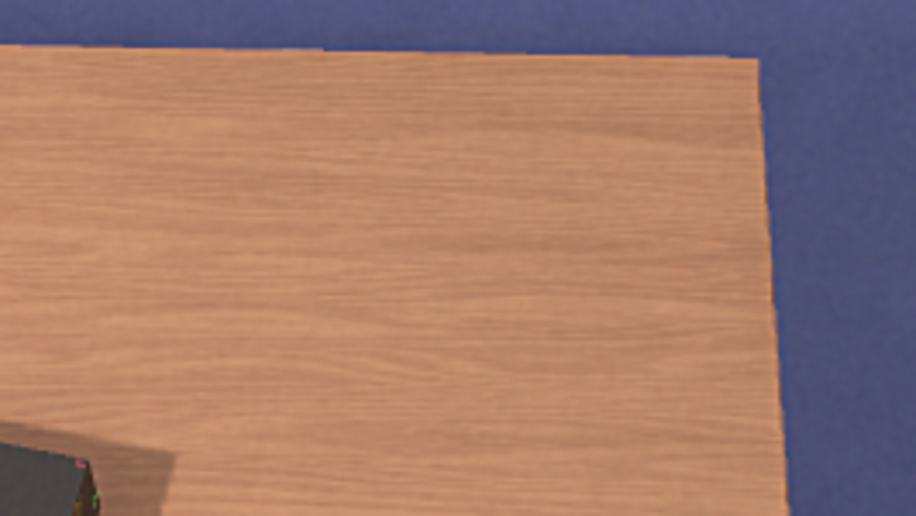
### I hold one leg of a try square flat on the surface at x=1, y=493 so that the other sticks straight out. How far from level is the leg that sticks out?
approximately 90 deg

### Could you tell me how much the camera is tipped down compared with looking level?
approximately 59 deg

